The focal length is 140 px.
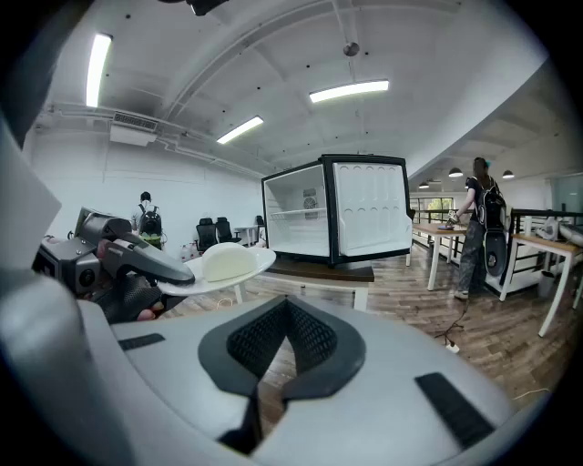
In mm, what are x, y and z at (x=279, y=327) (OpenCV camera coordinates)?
(-8, 76, 94)

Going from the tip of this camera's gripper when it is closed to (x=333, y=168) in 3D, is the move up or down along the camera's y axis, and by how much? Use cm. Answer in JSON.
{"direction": "up", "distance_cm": 29.8}

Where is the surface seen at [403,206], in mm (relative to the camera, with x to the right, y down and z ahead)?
(507, -107, 511)

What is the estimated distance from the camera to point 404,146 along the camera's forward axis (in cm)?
369.1

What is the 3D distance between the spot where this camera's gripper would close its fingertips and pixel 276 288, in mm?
1900

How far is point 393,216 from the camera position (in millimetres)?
522

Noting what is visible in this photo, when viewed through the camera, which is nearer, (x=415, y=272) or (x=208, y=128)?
(x=415, y=272)

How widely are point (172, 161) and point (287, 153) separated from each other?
390.8 cm

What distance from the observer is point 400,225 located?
520 mm

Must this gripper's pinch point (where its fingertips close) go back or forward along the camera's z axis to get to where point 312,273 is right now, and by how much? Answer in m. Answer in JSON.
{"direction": "forward", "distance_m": 0.452}

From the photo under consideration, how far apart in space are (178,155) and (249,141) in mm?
2211

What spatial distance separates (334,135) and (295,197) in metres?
4.205

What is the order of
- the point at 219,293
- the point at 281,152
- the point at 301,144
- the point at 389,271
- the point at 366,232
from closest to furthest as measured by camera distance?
1. the point at 366,232
2. the point at 219,293
3. the point at 389,271
4. the point at 301,144
5. the point at 281,152

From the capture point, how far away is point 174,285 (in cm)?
11.9

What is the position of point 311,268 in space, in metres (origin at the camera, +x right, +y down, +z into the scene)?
(0.097, 0.175, 0.613)

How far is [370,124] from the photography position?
3.014 meters

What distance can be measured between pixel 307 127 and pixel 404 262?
420.2 cm

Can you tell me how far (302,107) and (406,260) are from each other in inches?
160.09

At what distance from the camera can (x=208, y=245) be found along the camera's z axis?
3327 millimetres

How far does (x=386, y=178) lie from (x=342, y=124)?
13.184 ft

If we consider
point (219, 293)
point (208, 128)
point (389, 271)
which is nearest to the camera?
point (219, 293)

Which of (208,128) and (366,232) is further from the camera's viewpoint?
(208,128)

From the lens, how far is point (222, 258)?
15.2 centimetres

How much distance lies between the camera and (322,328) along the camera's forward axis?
0.069 metres

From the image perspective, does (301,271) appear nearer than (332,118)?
Yes

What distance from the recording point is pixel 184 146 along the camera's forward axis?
2.780 m

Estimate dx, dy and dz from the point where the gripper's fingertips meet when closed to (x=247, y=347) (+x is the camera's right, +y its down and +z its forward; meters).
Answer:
(-0.018, 0.017, -0.041)
